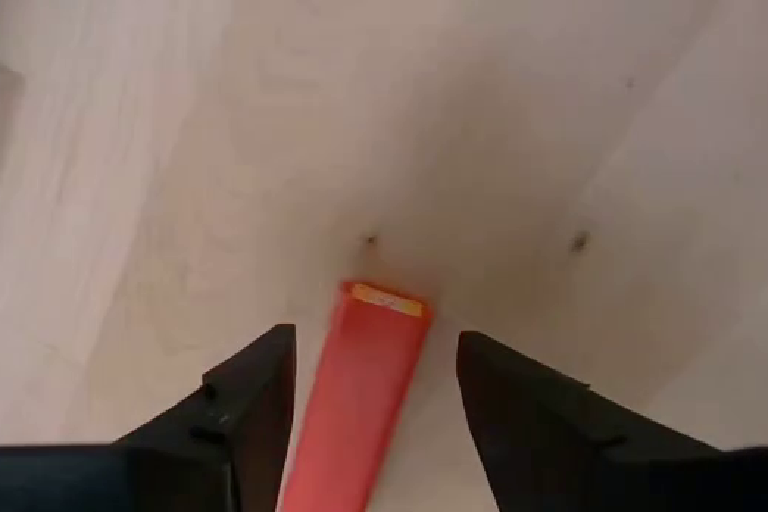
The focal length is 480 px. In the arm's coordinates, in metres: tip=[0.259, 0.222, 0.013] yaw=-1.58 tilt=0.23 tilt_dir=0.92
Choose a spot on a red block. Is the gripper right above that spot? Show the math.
Red block: pixel (364, 396)
Spot straight below the gripper: (395, 335)
Gap right in the picture ≈ -0.008 m
Gap up in the picture ≈ -0.016 m
Picture right, in the arm's axes = (cos(yaw), sin(yaw)) = (cos(-1.58), sin(-1.58)) = (-0.009, -1.000)
Picture up, in the arm's axes = (-sin(yaw), cos(yaw)) = (1.000, -0.009)
Move = gap right × picture right + gap up × picture up = -0.008 × (-0.009, -1.000) + (-0.016) × (1.000, -0.009) = (-0.016, 0.008) m
Target = tip + move = (0.259, 0.222) + (-0.016, 0.008) = (0.243, 0.230) m
Distance to move = √((-0.016)² + 0.008²) = 0.018 m
Lined up (within 0.02 m)? 0.018 < 0.02, so yes
